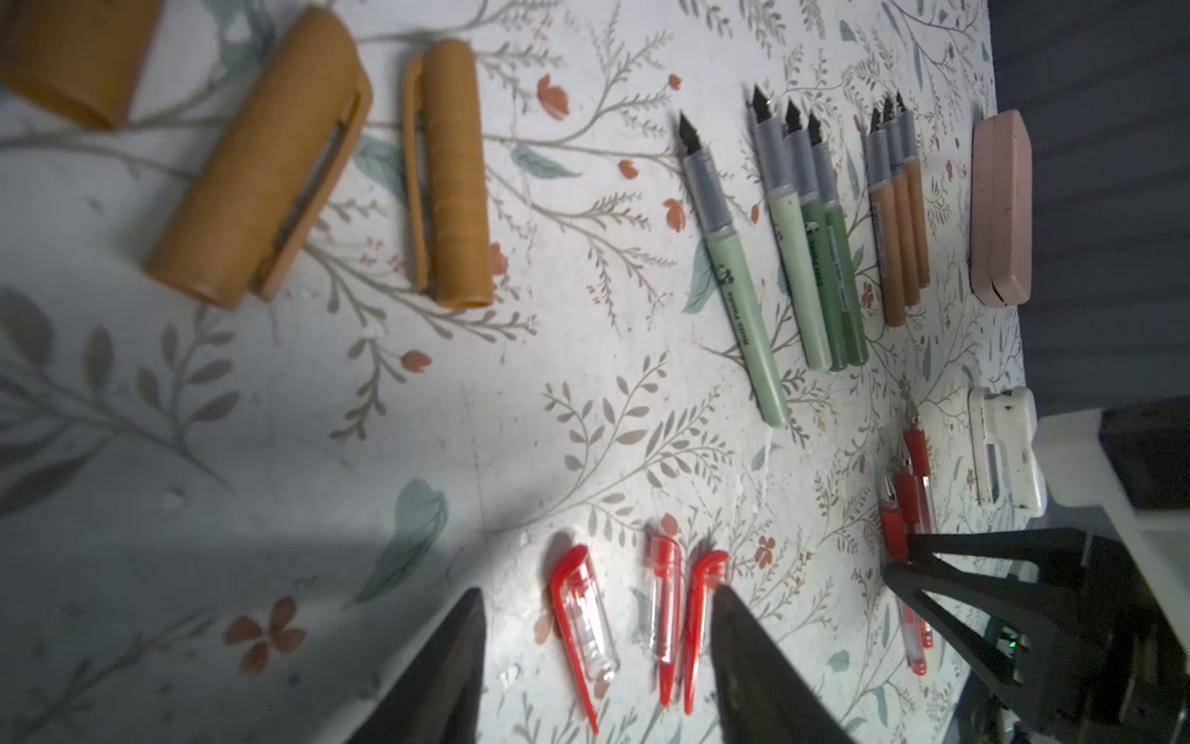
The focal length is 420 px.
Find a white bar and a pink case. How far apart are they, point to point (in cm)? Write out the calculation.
White bar: at (1003, 451), depth ≈ 35.2 cm
Pink case: at (1003, 206), depth ≈ 36.8 cm
Offset in the image plane ≈ 20.1 cm
Depth offset = 36.8 - 35.2 = 1.6 cm
Straight-line distance = sqrt(offset in the image plane^2 + depth offset^2) = sqrt(20.1^2 + 1.6^2) = 20.2 cm
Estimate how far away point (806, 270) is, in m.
0.189
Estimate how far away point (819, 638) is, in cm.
20.4
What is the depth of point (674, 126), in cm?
15.3
